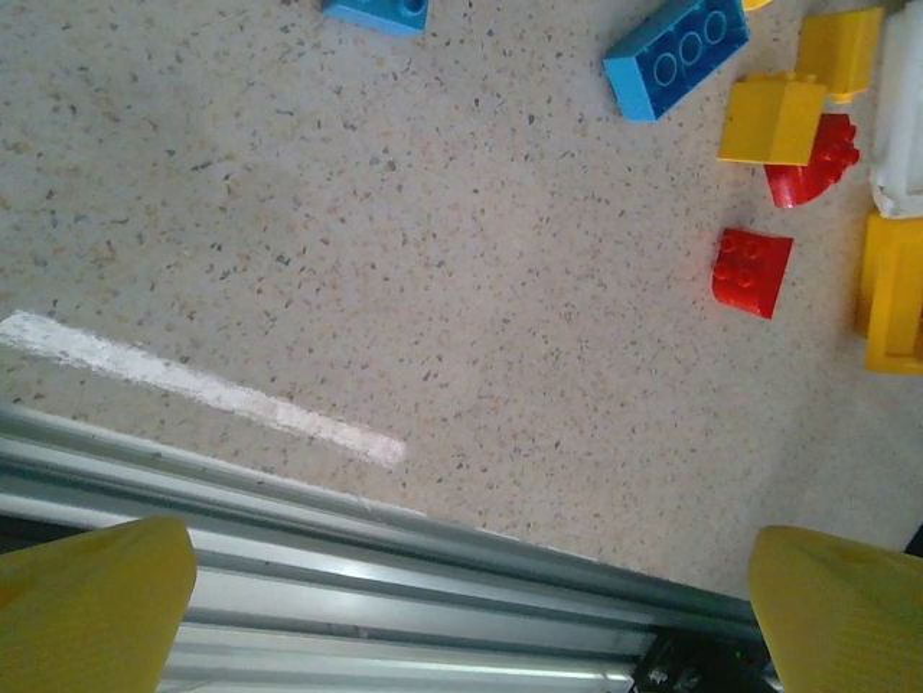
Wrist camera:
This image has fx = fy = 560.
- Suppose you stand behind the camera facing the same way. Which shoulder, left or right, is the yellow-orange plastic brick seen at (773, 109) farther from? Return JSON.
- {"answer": "left"}
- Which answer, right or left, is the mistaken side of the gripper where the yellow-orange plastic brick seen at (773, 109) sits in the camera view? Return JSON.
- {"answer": "left"}
